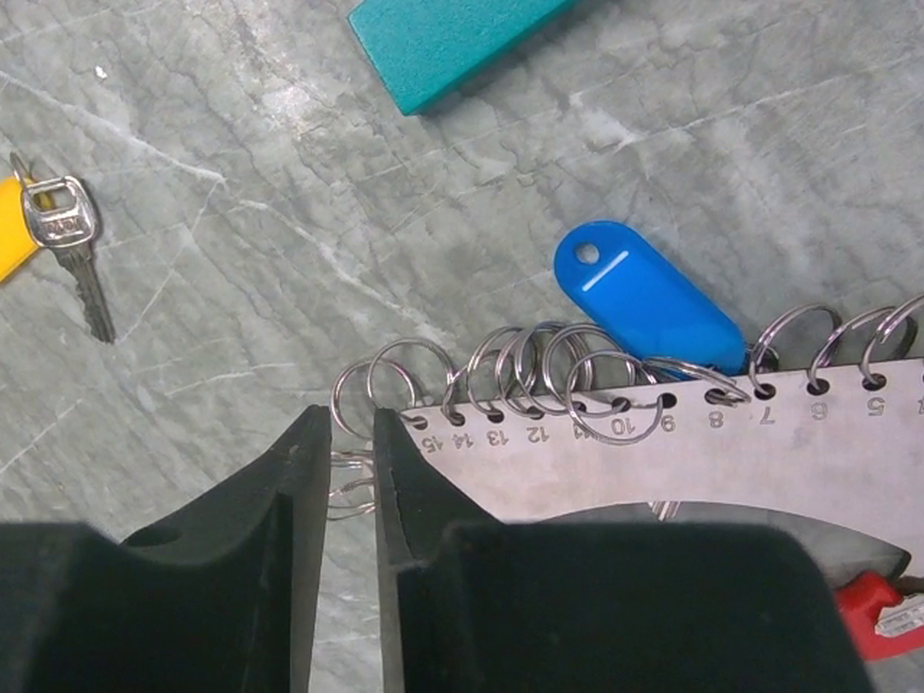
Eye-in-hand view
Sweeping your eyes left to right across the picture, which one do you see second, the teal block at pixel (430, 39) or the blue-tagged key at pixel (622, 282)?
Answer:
the blue-tagged key
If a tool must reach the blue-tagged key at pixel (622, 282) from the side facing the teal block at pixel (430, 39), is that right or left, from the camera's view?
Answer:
left
